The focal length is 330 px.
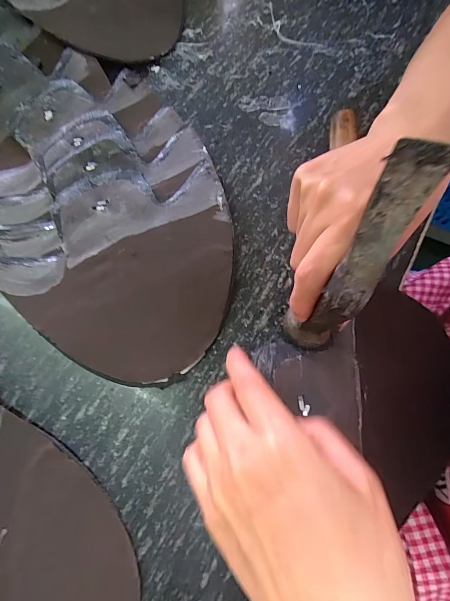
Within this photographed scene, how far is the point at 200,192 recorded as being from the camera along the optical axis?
0.28m

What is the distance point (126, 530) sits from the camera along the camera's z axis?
20.6 centimetres

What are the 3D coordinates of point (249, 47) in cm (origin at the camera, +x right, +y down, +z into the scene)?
(2.3, -27.4, 36.1)

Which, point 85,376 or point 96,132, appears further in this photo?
point 96,132

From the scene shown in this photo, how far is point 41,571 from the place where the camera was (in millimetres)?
188

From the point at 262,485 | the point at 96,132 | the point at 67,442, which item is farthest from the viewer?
the point at 96,132

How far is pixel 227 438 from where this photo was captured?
0.17 meters

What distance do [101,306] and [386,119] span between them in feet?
0.74

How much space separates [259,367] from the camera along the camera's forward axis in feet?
0.78

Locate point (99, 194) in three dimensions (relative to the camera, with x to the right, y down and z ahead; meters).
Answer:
(-0.110, -0.092, 0.274)

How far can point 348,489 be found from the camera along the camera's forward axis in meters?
0.15

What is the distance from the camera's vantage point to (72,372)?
239mm

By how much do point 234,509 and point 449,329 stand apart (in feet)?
1.03

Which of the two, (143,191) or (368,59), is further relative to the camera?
(368,59)

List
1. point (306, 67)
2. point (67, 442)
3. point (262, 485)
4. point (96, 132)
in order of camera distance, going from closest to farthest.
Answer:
point (262, 485)
point (67, 442)
point (96, 132)
point (306, 67)

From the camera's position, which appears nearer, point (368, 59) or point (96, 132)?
point (96, 132)

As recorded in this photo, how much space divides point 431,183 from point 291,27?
13.23 inches

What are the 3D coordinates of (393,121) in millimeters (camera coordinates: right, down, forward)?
(98, -108, 213)

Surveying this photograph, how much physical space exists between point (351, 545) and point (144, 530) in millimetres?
132

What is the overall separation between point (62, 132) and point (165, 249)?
0.17 meters

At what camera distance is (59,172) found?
277 mm

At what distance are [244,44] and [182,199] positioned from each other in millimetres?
219

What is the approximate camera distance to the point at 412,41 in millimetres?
362
